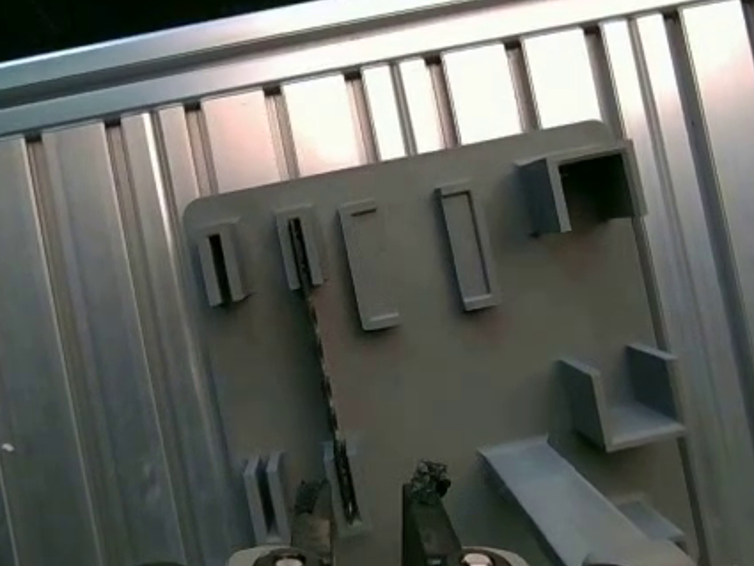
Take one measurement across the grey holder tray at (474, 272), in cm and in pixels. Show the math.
Physical size ≈ 20.0 cm
Opposite edges: (230, 438), (663, 352)
Size in the image = √((663 − 230)² + (438 − 352)²) = 441 px
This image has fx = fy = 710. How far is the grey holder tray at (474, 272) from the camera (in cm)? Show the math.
Depth = focal length × physical size / size in the image = 710 × 20.0 / 441 = 32.2 cm
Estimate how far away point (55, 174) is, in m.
0.340
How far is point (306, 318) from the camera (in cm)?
33.1
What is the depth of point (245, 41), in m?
0.341
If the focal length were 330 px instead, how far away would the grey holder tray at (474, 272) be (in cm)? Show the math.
Depth = focal length × physical size / size in the image = 330 × 20.0 / 441 = 15.0 cm
